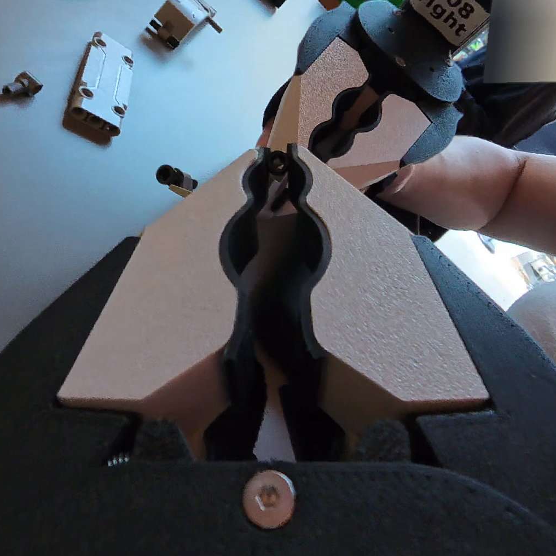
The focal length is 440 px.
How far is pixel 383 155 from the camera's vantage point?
0.597 ft

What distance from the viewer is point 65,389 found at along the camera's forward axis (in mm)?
71

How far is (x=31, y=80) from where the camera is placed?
171 millimetres

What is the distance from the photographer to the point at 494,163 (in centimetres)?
40.8

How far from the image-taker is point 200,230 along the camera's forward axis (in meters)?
0.097

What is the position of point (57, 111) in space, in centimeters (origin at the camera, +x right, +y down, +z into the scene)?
(-9.6, -7.5, 18.3)

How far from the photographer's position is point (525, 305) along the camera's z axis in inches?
12.66

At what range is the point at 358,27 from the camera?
20.3 centimetres

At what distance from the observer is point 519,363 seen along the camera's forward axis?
0.239 feet

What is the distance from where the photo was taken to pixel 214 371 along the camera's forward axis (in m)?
0.074

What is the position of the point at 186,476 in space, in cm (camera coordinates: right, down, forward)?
(-1.1, 2.2, 5.8)

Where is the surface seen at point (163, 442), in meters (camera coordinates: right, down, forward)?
(-0.015, 0.020, 0.065)
